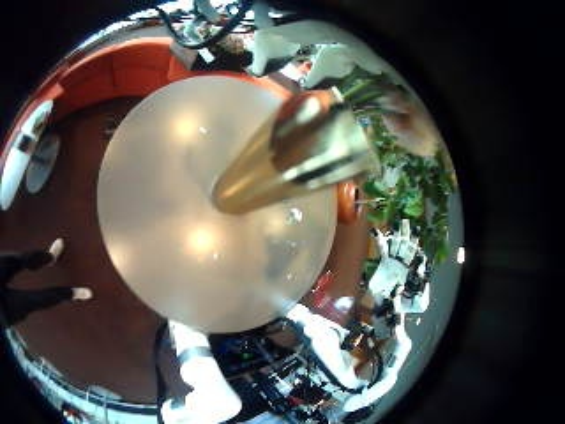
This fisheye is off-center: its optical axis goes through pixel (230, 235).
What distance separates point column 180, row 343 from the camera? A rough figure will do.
28 centimetres.

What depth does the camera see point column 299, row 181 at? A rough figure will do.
11 centimetres.

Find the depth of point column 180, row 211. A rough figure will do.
27 centimetres.

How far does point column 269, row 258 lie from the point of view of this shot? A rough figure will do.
38 centimetres.

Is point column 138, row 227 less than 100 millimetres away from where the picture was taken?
No.

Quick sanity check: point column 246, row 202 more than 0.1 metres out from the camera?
Yes.

